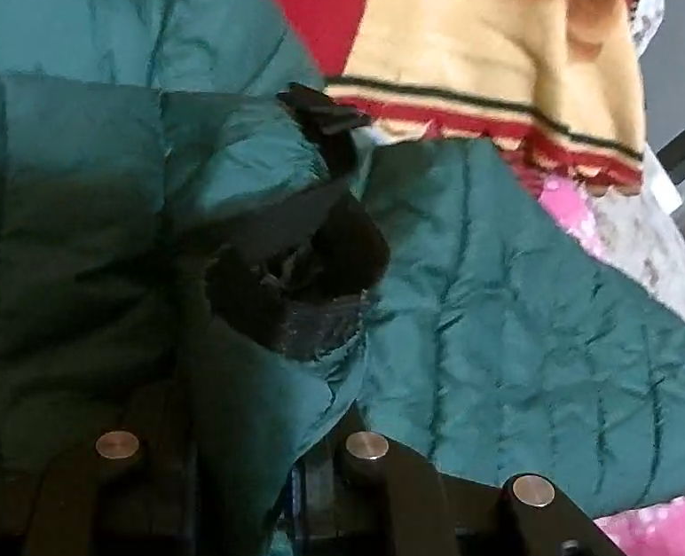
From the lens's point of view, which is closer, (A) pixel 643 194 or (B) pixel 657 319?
(B) pixel 657 319

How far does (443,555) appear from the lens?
6.4 cm

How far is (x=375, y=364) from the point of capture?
173mm

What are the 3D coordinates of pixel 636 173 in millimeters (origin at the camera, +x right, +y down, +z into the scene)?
(219, -68, 357)

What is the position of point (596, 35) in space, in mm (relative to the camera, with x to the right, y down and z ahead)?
(183, -157, 323)

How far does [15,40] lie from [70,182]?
4.9cm

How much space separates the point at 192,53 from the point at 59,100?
51mm

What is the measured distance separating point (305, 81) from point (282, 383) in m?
0.14

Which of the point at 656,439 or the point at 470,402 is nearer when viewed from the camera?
the point at 470,402

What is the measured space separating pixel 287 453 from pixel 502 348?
0.16m

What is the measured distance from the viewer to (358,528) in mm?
76

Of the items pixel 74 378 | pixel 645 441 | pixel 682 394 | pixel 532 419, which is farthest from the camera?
pixel 682 394

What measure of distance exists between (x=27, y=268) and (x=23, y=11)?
7.6 centimetres

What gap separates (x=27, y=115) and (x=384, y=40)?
0.21 m

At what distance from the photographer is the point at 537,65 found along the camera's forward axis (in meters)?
0.31

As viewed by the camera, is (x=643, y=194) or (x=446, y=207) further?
(x=643, y=194)

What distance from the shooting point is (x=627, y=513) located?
272mm

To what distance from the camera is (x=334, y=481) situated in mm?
81

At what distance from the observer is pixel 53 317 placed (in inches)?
4.13

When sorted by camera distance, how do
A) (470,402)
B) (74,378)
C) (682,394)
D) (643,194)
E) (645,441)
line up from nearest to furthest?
(74,378) < (470,402) < (645,441) < (682,394) < (643,194)

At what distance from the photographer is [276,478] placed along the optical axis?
0.08 m

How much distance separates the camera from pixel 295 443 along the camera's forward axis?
0.08 meters

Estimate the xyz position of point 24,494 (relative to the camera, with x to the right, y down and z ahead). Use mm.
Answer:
(-45, 34, 67)
